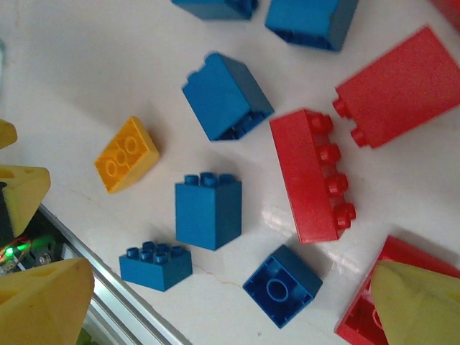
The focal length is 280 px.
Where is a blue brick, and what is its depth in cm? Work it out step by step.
Location: (283, 285)
Opposite edges: (261, 308), (305, 263)
Span in pixels = sqrt((305 - 261)^2 + (308 - 263)^2) = 63 px
True span ≈ 3.6 cm
Depth = focal length * true span / span in pixels = 280 * 3.6 / 63 = 16.0 cm
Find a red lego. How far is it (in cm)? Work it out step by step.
Location: (307, 154)
Opposite edges: (297, 111), (331, 240)
Span in pixels = sqrt((331 - 297)^2 + (240 - 111)^2) = 133 px
True span ≈ 6.2 cm
Depth = focal length * true span / span in pixels = 280 * 6.2 / 133 = 13.1 cm
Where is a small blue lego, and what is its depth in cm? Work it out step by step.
Location: (208, 199)
Opposite edges: (175, 211), (241, 211)
Span in pixels = 241 - 175 = 66 px
True span ≈ 4.3 cm
Depth = focal length * true span / span in pixels = 280 * 4.3 / 66 = 18.2 cm
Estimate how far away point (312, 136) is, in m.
0.13
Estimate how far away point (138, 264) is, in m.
0.21
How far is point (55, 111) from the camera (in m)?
0.31
